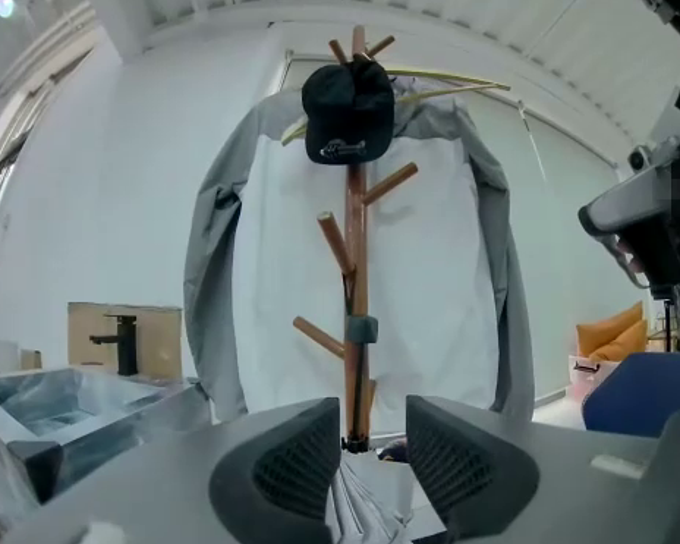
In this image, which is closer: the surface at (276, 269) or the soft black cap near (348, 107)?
The soft black cap near (348, 107)

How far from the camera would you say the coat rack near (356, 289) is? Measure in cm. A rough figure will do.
28 cm

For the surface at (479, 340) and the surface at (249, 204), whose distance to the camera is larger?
The surface at (249, 204)

